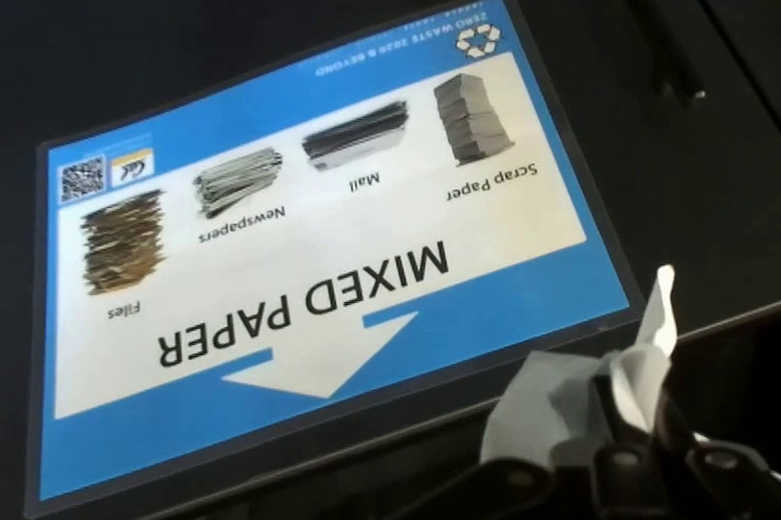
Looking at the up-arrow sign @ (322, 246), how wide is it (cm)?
28.3
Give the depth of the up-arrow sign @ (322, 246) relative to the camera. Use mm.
374
